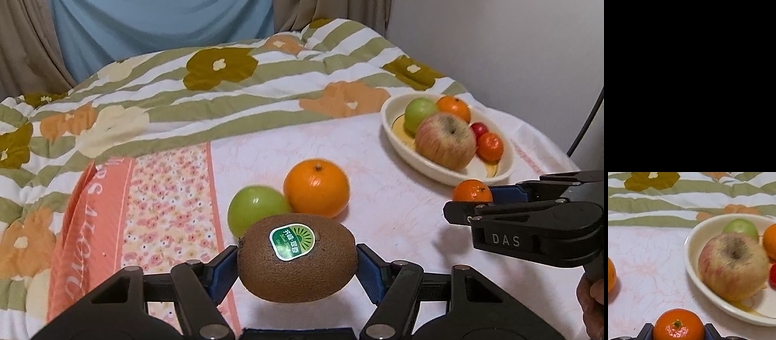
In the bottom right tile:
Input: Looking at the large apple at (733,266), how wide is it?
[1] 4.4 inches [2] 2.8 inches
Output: 2
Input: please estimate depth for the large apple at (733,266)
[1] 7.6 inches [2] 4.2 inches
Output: 1
